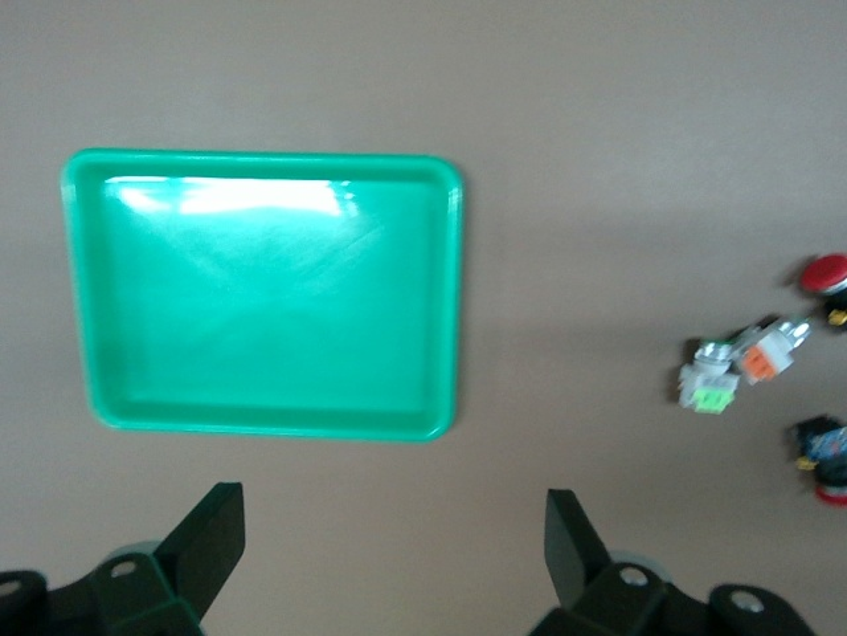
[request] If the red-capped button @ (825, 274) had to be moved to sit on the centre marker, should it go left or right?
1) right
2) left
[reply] 2
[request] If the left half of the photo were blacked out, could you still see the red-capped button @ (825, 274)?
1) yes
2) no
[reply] 1
